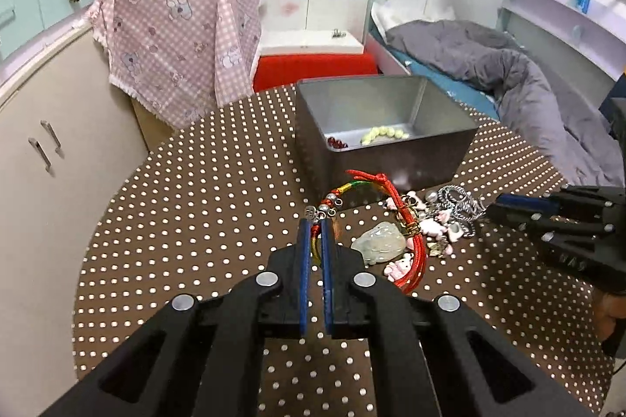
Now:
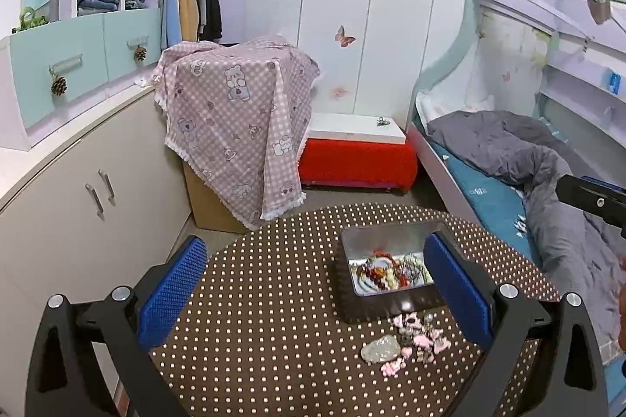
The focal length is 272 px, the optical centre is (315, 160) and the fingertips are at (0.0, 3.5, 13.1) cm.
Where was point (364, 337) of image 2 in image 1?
[352, 229]
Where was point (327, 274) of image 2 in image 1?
[289, 154]
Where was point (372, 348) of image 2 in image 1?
[366, 241]
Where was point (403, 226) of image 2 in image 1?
[379, 83]
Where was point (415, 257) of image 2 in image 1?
[398, 129]
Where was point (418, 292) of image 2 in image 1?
[414, 154]
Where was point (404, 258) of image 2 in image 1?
[384, 129]
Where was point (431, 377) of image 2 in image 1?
[454, 278]
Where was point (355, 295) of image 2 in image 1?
[330, 152]
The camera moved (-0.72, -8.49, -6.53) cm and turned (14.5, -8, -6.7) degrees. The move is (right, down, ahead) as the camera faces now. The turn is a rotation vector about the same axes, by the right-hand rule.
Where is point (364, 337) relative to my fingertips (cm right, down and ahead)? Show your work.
Match in image 1: (352, 229)
Lens distortion: too large to triangulate
Estimated depth ≈ 24.3 cm
Right of the camera ≈ 5.3 cm
Down from the camera ≈ 19.1 cm
From the fingertips = (right, down, depth) - fingertips = (5.3, 19.1, 24.3) - (0.0, 3.5, 13.1) = (5.3, 15.6, 11.2) cm
Would the fingertips close on that exact spot? no
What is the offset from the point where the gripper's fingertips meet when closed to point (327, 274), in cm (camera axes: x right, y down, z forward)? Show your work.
Match in image 1: (289, 154)
Lens distortion: too large to triangulate
Estimated depth ≈ 32.0 cm
Right of the camera ≈ 1.6 cm
Down from the camera ≈ 14.4 cm
From the fingertips = (right, down, depth) - fingertips = (1.6, 14.4, 32.0) - (0.0, 3.5, 13.1) = (1.6, 10.9, 18.9) cm
Would the fingertips close on that exact spot? no
